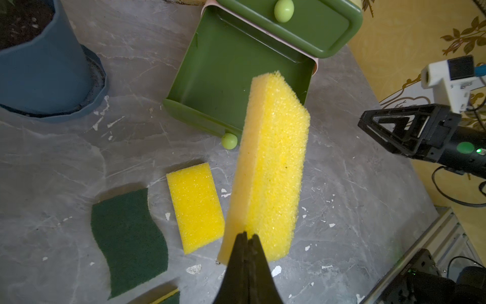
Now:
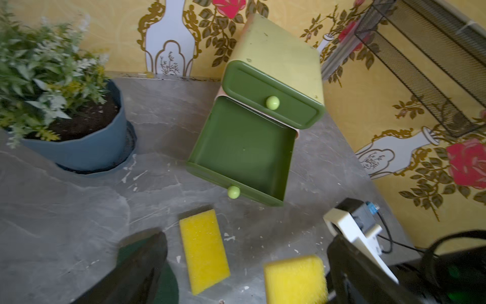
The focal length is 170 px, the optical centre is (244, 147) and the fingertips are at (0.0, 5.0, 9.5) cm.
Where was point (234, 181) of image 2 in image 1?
[229, 126]
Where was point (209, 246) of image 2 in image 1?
[203, 203]
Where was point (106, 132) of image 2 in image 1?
[35, 48]
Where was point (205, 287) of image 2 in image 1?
[199, 246]
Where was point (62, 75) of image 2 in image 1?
out of view
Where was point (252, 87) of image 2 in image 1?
out of view
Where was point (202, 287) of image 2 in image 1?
[196, 246]
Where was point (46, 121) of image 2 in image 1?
out of view
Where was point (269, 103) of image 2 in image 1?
[279, 10]
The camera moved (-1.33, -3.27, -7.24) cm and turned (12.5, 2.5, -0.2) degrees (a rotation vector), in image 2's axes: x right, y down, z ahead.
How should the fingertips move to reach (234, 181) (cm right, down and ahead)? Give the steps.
In image 1: (229, 126)
Lens distortion: small, but non-square pixels can throw off triangulation
Depth by eye: about 29.3 cm
Right of the camera: about -1.7 cm
Down from the camera: about 5.6 cm
Offset = (right, down, depth) - fingertips = (-1.7, 5.6, 29.3) - (0.0, 5.0, 9.5) = (-1.7, 0.6, 19.8) cm
Between the fingers? no
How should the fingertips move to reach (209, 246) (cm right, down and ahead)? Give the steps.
In image 1: (203, 203)
Lens distortion: small
Corrected for the turn = (203, 203) rotated by (-12.5, -2.5, 0.2) degrees = (190, 249)
Parallax in x = 190 - 209 = -19 px
Pixels from centre = 190 - 244 = -54 px
Depth = (focal length * move right - pixels from centre * move ahead) / parallax = (170 * (-1.33) - (-54) * (-7.24)) / (-19) = (-226.1 - 390.96) / (-19) = -617.06 / (-19) = 32.5 cm
Right of the camera: about -6.7 cm
Down from the camera: about 17.8 cm
Offset = (right, down, depth) - fingertips = (-6.7, 17.8, 32.5) - (0.0, 5.0, 9.5) = (-6.7, 12.8, 23.0) cm
Between the fingers? no
